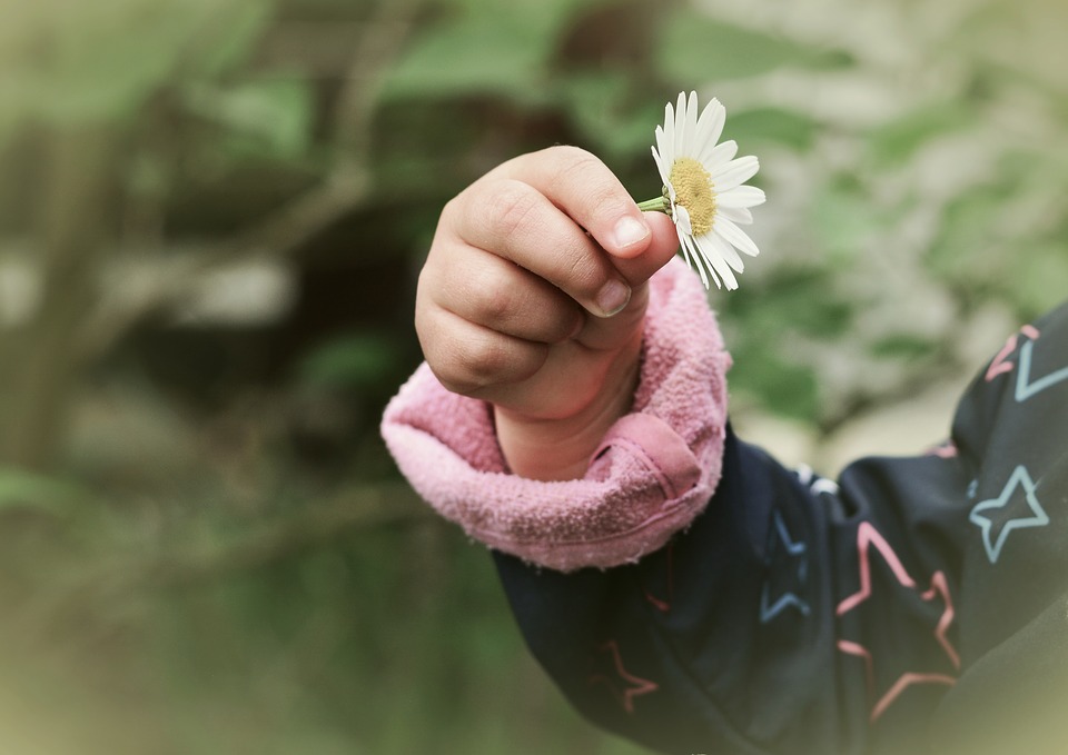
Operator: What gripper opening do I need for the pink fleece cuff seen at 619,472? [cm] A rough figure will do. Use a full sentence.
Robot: For the pink fleece cuff seen at 619,472, the width is 10 cm.
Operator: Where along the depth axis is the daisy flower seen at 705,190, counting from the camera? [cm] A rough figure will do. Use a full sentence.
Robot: The daisy flower seen at 705,190 lies at roughly 37 cm from the camera.
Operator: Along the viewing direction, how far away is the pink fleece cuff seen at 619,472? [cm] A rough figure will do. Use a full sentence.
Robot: From where the picture was taken, the pink fleece cuff seen at 619,472 is about 46 cm away.
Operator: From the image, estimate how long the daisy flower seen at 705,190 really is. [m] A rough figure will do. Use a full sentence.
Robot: The actual length of the daisy flower seen at 705,190 is close to 0.05 m.
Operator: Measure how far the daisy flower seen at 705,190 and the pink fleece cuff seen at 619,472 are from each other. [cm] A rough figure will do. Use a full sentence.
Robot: Measured in 3D, the distance from the daisy flower seen at 705,190 to the pink fleece cuff seen at 619,472 is 12 cm.
